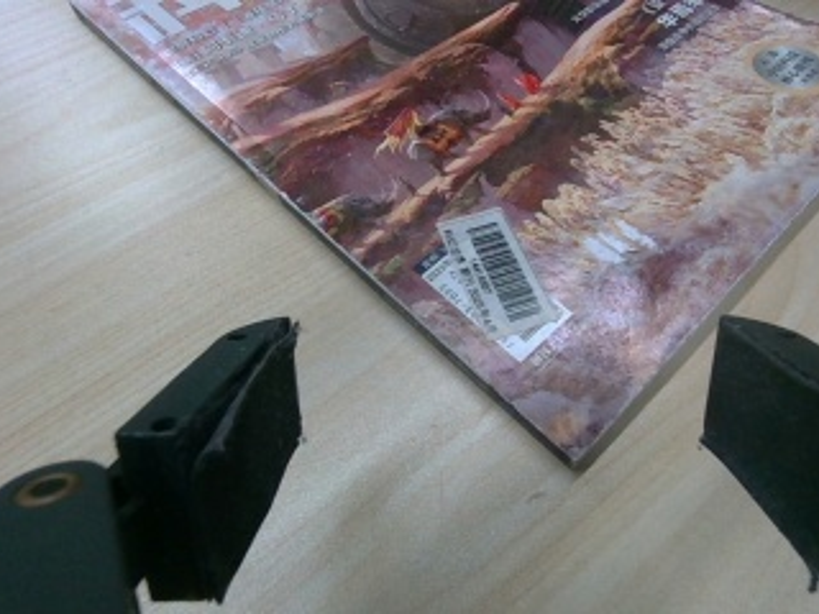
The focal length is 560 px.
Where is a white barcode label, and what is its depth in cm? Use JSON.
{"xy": [510, 305], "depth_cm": 15.0}
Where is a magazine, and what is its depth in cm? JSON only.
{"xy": [556, 159], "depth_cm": 17.2}
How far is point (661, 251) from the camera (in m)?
0.154
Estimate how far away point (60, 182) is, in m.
0.177
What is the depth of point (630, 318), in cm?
14.7
